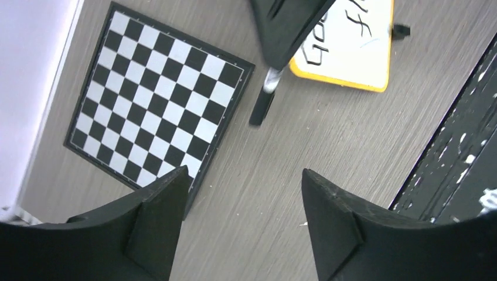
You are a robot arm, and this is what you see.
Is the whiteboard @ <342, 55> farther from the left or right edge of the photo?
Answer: left
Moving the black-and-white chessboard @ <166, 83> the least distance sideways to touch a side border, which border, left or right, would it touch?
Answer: left
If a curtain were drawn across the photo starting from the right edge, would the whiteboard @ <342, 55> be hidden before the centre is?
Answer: yes
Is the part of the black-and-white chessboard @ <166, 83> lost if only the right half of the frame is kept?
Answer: yes
